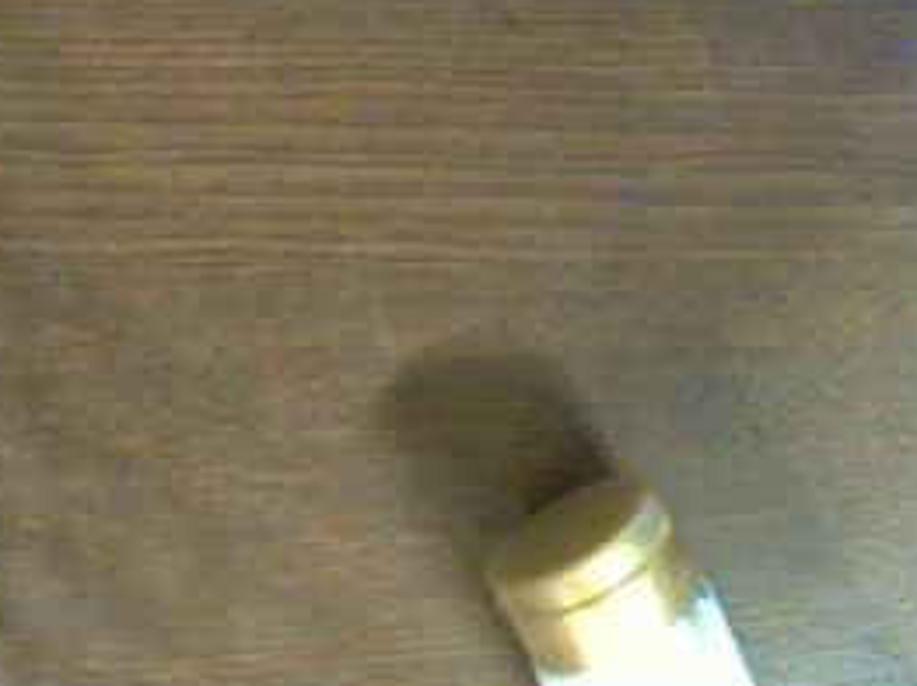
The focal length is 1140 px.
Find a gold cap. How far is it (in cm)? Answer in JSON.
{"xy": [596, 579], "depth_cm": 26.1}
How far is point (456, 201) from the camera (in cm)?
30.2
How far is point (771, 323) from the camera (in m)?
0.31
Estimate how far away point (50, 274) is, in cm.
29.0
